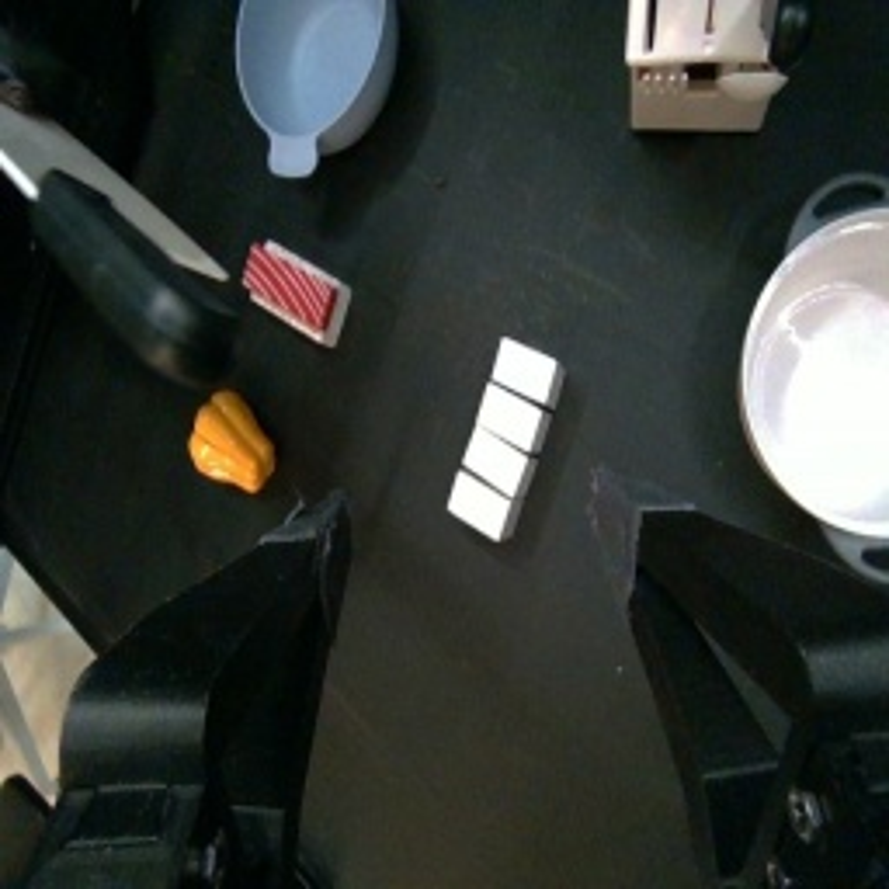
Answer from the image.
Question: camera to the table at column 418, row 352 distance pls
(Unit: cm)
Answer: 44.4 cm

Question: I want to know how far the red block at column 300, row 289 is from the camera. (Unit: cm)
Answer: 45.6 cm

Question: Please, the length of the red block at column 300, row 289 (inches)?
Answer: 3.8 in

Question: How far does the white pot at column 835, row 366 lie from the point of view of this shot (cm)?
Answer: 32.6 cm

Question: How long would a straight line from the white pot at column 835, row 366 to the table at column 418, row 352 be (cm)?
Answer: 28.4 cm

